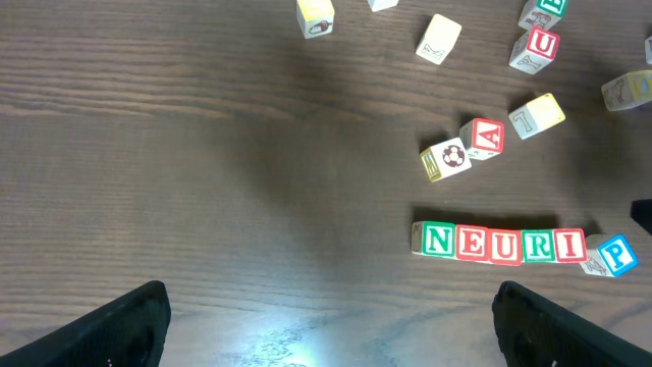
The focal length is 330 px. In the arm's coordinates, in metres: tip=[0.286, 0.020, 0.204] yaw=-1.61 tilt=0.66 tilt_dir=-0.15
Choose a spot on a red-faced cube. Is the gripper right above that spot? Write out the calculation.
Red-faced cube: pixel (483, 132)
Spot straight below the gripper: (307, 266)
Gap right in the image ≈ 0.158 m
Gap up in the image ≈ 0.121 m
Image right, in the arm's axes = (cos(yaw), sin(yaw)) = (cos(-1.61), sin(-1.61)) = (-0.039, -0.999)
Image up, in the arm's axes = (-sin(yaw), cos(yaw)) = (0.999, -0.039)
Move = gap right × image right + gap up × image up = 0.158 × (-0.039, -0.999) + 0.121 × (0.999, -0.039) = (0.115, -0.163) m
New position = tip + move = (0.286, 0.020) + (0.115, -0.163) = (0.401, -0.143) m
Length of the move = √(0.115² + (-0.163)²) = 0.199 m
Lined up (within 0.02 m)? 0.199 ≥ 0.02, so no
